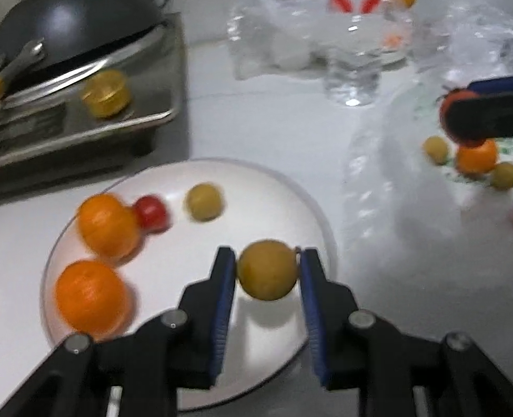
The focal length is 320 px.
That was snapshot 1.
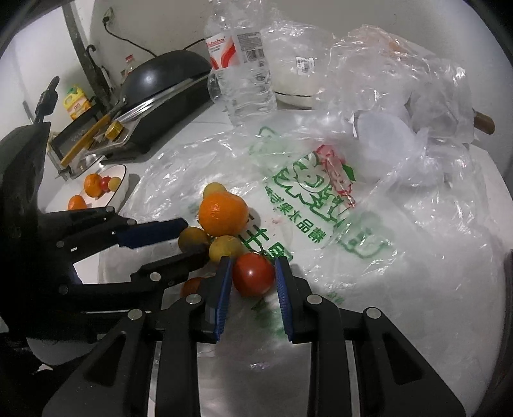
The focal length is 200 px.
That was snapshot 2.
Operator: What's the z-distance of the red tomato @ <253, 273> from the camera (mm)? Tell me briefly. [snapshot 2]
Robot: 112 mm or so.
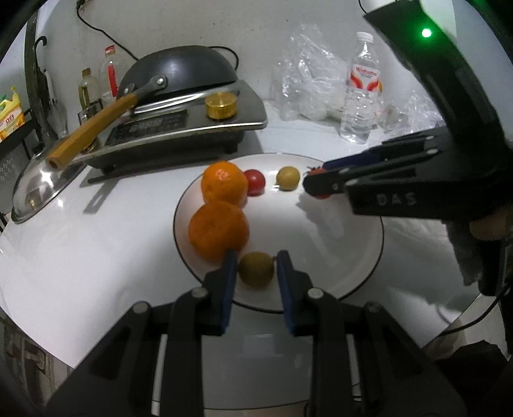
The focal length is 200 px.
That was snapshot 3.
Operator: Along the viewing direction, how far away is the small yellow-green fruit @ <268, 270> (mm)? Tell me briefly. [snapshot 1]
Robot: Its depth is about 114 mm.
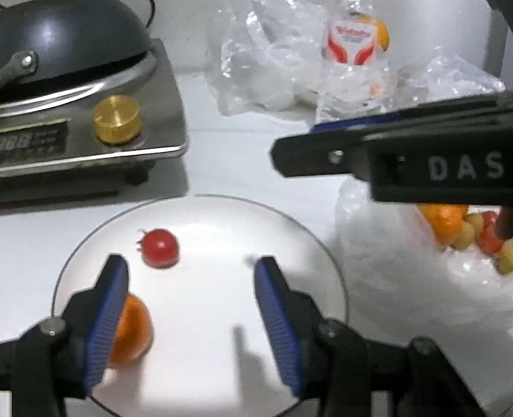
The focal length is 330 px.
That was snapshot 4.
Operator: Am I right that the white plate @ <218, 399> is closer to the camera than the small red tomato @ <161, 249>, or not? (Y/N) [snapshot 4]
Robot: Y
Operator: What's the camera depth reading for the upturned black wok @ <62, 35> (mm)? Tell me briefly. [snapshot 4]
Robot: Close to 289 mm.
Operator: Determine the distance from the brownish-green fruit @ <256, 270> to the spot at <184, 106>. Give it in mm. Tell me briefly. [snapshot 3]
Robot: Best guess: 255 mm.
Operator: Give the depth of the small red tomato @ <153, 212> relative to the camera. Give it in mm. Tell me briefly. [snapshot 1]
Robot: The depth is 210 mm.
